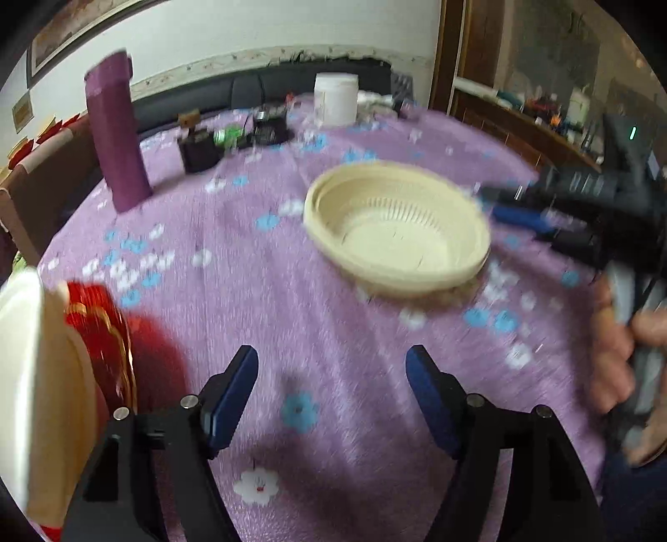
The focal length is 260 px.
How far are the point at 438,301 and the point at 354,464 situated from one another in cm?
13.2

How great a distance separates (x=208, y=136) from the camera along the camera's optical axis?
11.57 inches

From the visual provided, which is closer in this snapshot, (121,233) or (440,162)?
(121,233)

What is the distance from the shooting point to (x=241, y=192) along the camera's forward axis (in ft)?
0.900

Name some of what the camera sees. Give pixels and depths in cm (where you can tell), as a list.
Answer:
- cream bowl (396, 234): 23.3 cm
- counter (258, 292): 18.6 cm
- white jar (335, 98): 39.1 cm
- purple flask (116, 134)

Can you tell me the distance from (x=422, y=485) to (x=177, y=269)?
9.58 inches

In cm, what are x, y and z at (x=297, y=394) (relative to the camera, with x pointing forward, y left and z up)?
(13.9, 2.1, -6.7)

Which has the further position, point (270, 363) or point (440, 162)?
point (440, 162)

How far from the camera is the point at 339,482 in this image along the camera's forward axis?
10.6 centimetres

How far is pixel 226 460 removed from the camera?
0.357 feet

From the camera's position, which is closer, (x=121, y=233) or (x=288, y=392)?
(x=288, y=392)

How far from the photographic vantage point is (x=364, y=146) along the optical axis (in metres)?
0.377

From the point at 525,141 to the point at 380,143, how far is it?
887 millimetres

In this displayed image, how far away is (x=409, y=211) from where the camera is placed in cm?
24.3

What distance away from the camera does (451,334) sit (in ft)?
0.552

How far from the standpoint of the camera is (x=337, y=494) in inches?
3.98

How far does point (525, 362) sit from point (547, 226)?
11.2 centimetres

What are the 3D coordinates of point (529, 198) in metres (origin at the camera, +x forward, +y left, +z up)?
(0.136, -0.140, 0.058)
